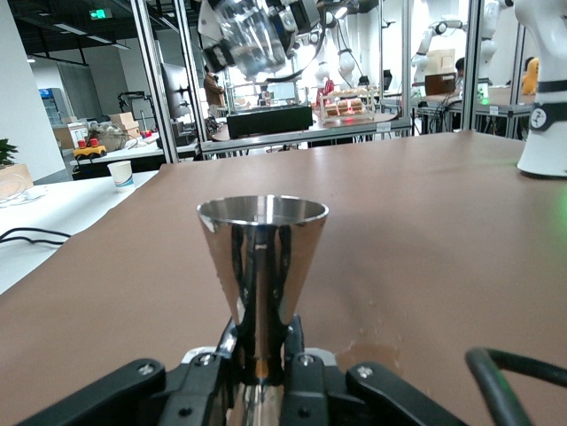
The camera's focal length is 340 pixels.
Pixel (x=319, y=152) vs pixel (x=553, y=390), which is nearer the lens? The closer one is pixel (x=553, y=390).
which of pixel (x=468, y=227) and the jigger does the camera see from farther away Pixel (x=468, y=227) is further.
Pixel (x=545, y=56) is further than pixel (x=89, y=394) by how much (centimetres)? Just about 55.8 centimeters.
